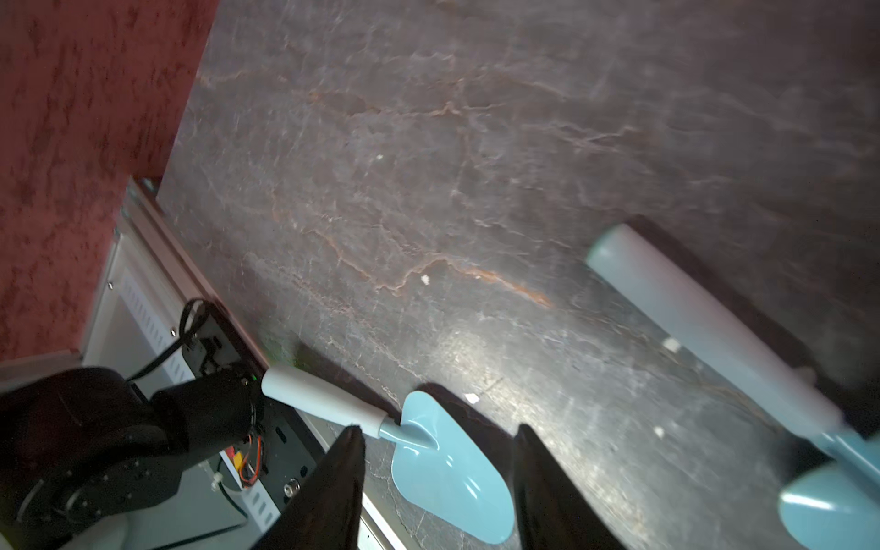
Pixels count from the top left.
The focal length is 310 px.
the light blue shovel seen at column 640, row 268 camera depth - 14 cm.
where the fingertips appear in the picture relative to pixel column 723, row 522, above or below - Above.
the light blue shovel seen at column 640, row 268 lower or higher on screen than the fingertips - Higher.
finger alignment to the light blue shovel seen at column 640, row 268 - Right 9 cm; up 3 cm.
